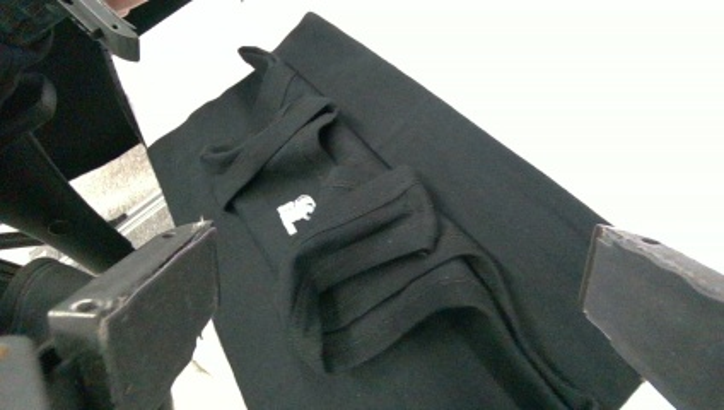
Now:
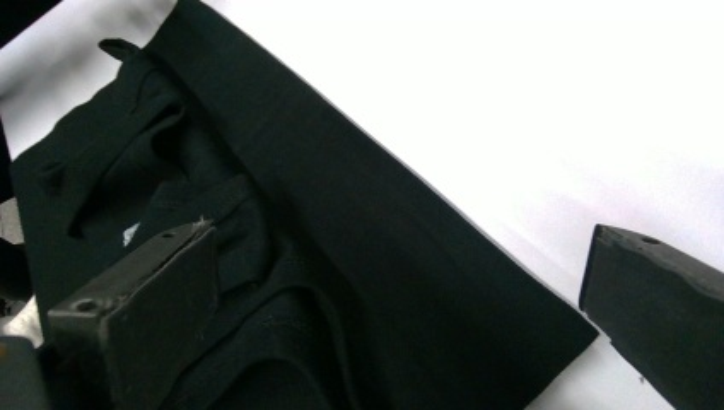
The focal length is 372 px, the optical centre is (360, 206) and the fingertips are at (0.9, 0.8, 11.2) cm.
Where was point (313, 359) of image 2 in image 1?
[494, 308]
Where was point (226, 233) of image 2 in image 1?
[396, 211]
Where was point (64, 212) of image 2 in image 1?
[225, 189]
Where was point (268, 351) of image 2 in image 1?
[457, 301]
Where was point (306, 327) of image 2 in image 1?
[480, 285]
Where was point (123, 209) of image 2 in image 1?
[273, 190]
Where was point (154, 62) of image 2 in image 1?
[292, 68]
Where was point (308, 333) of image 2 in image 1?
[483, 290]
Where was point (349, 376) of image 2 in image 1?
[517, 326]
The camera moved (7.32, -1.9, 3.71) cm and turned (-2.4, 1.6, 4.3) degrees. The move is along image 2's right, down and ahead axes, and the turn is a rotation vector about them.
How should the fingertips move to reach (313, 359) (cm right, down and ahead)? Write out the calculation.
In image 1: (494, 308)
Lens distortion: small
Corrected for the turn = (494, 308) rotated by (2.4, -1.6, -4.3) degrees = (488, 281)
Shift in x = 488 - 313 = 175 px
Pixels from centre = 488 - 360 = 128 px
Depth = (focal length × move right - pixels from centre × move ahead) / shift = (372 × 7.32 - 128 × 3.71) / 175 = (2723.04 - 474.88) / 175 = 2248.16 / 175 = 12.8 cm
Right of the camera = (x - centre x) × depth / focal length = (313 - 360) × 12.8 / 372 = -1.6 cm
Down from the camera = (y - centre y) × depth / focal length = (359 - 206) × 12.8 / 372 = 5.3 cm
From the fingertips = (right, down, depth) - fingertips = (-1.6, 5.3, 12.8) - (0.9, 0.8, 11.2) = (-2.5, 4.5, 1.6) cm
Between the fingers? no
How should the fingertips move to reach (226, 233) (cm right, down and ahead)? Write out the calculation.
In image 1: (396, 211)
Lens distortion: small
Corrected for the turn = (396, 211) rotated by (2.4, -1.6, -4.3) degrees = (385, 193)
Shift in x = 385 - 226 = 159 px
Pixels from centre = 385 - 360 = 25 px
Depth = (focal length × move right - pixels from centre × move ahead) / shift = (372 × 7.32 - 25 × 3.71) / 159 = (2723.04 - 92.75) / 159 = 2630.29 / 159 = 16.5 cm
Right of the camera = (x - centre x) × depth / focal length = (226 - 360) × 16.5 / 372 = -5.9 cm
Down from the camera = (y - centre y) × depth / focal length = (233 - 206) × 16.5 / 372 = 1.2 cm
From the fingertips = (right, down, depth) - fingertips = (-5.9, 1.2, 16.5) - (0.9, 0.8, 11.2) = (-6.8, 0.4, 5.3) cm
Between the fingers? no
